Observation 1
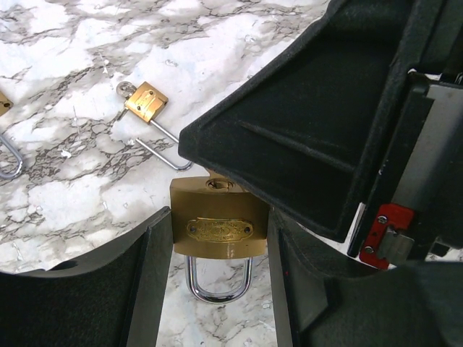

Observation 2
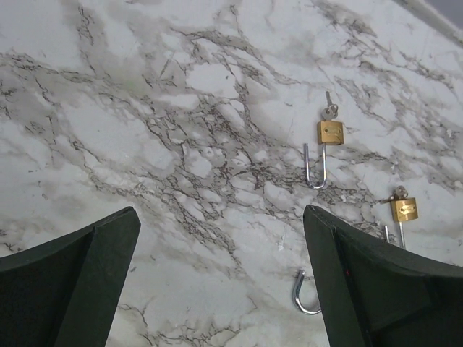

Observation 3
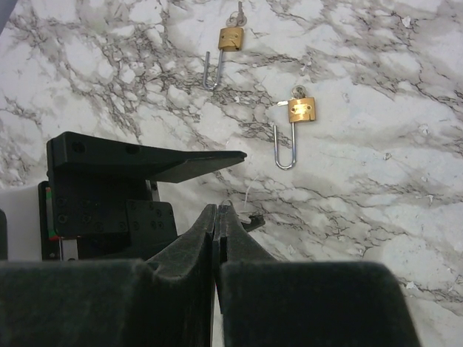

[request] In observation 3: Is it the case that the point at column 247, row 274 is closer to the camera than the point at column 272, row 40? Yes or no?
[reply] Yes
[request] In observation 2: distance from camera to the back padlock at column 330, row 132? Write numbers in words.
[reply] Thirty-three centimetres
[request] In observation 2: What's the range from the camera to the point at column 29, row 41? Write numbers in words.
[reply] Twenty-seven centimetres
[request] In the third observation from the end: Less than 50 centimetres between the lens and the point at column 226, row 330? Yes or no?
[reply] Yes
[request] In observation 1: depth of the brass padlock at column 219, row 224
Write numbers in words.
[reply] Thirteen centimetres
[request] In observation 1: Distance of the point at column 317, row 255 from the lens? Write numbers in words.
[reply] Eight centimetres
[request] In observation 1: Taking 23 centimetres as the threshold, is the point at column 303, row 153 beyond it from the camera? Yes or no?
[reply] No
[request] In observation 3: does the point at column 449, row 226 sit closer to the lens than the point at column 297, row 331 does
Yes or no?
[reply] No
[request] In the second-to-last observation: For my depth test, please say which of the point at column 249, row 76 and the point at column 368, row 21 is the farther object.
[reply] The point at column 368, row 21
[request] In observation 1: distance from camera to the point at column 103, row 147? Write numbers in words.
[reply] Twenty-five centimetres
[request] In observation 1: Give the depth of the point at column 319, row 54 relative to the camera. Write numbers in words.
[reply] Nine centimetres
